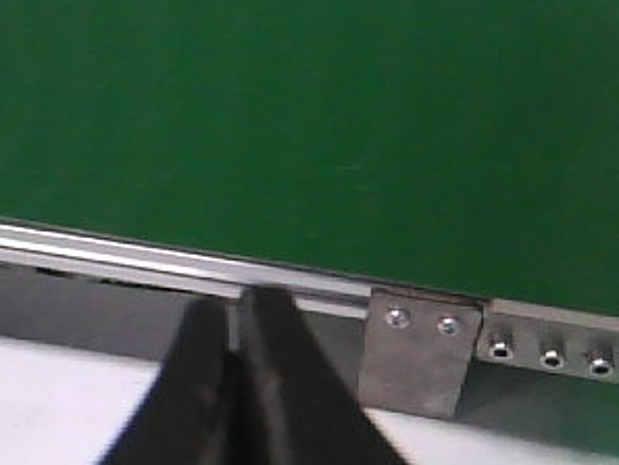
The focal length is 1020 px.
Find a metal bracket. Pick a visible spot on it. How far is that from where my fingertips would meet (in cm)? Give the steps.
Where the fingertips would meet: pixel (255, 374), depth: about 11.7 cm
Metal bracket: pixel (417, 336), depth: about 31.7 cm
Ahead = object depth - fingertip depth = 31.7 - 11.7 = 20.0 cm
Right of the fingertips: about 5.5 cm
Down from the fingertips: about 4.3 cm
Straight-line distance = sqrt(ahead^2 + right^2 + down^2) = sqrt(20.0^2 + 5.5^2 + 4.3^2) = 21.2 cm
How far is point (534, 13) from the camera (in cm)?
38.9
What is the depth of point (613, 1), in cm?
39.4
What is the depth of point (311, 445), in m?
0.080
